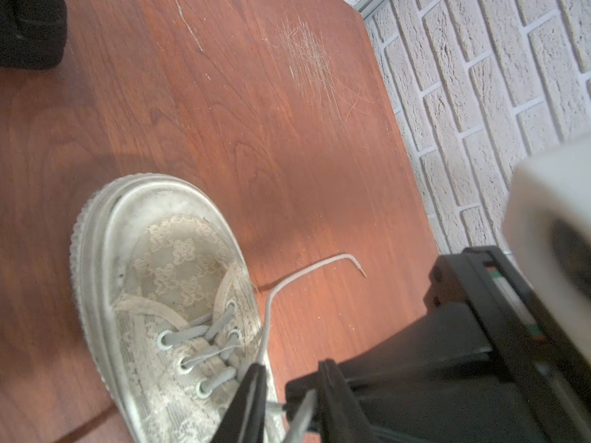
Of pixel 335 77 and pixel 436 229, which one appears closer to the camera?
pixel 335 77

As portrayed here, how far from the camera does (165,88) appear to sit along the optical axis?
0.21 m

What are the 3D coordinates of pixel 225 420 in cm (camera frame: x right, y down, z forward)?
(-1.9, 5.2, 6.7)

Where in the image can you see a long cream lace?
(306, 272)

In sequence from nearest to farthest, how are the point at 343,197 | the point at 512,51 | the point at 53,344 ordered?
the point at 53,344 < the point at 343,197 < the point at 512,51

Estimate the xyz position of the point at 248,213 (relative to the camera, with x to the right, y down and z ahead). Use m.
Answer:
(-0.045, -0.007, 0.237)

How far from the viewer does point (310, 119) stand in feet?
1.14

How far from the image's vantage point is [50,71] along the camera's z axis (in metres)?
0.16

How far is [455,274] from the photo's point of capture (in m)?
0.10

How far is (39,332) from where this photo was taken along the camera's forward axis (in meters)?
0.13

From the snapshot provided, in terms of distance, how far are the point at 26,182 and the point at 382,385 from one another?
205 millimetres

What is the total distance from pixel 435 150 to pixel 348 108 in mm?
273

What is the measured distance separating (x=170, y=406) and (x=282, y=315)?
0.12 meters

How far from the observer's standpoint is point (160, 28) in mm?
222

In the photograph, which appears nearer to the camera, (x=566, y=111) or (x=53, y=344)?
(x=53, y=344)

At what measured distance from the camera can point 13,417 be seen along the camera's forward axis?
0.381ft

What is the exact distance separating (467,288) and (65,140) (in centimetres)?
23.1

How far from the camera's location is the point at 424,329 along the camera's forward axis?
0.09 metres
